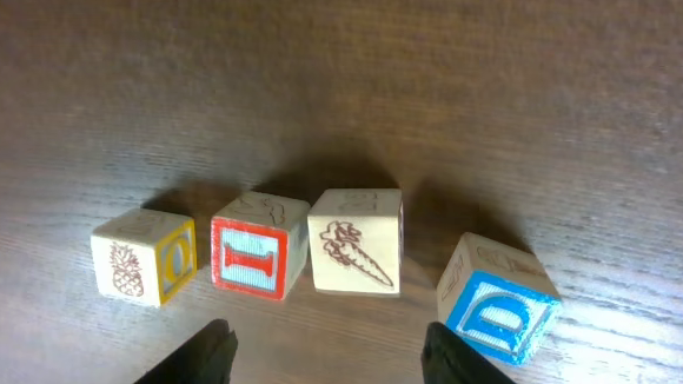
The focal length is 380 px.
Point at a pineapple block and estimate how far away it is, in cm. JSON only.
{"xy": [144, 242], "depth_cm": 15.1}
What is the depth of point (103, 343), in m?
0.220
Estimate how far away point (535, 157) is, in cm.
13.5
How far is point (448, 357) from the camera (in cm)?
7.6
